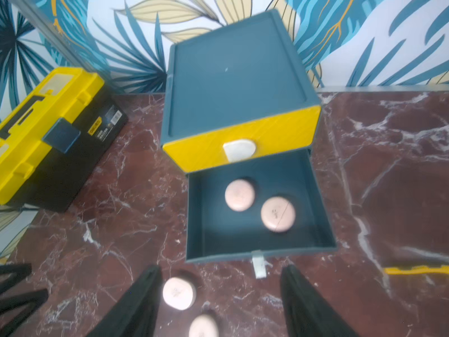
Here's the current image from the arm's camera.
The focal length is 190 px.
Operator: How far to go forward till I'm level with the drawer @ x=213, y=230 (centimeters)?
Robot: 17.3
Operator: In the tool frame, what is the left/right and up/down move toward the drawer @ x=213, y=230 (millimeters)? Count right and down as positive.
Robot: (-12, 141)
